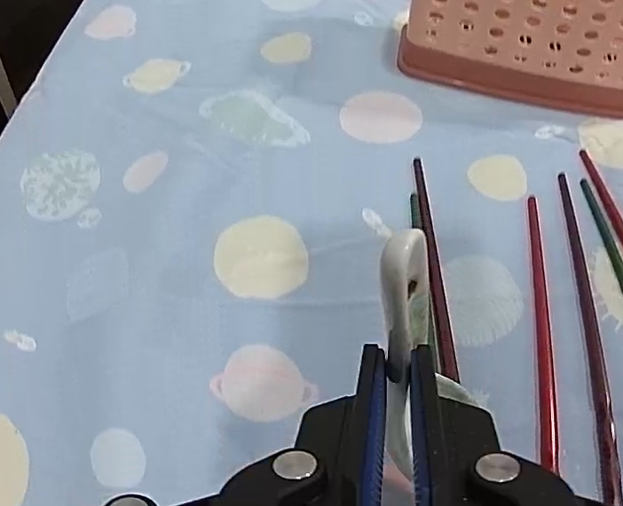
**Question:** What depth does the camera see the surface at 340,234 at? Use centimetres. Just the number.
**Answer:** 27.0

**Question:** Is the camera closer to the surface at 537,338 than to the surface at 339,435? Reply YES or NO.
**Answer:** NO.

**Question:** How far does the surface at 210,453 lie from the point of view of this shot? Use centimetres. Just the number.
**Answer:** 20.9

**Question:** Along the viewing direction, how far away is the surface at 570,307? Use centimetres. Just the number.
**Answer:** 24.5

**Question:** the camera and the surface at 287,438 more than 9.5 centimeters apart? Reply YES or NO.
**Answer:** YES.

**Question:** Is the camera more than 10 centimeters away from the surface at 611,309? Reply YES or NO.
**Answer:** YES.

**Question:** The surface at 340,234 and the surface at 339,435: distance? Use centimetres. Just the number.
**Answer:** 18.5

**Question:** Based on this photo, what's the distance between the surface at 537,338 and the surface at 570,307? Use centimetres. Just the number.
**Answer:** 2.7

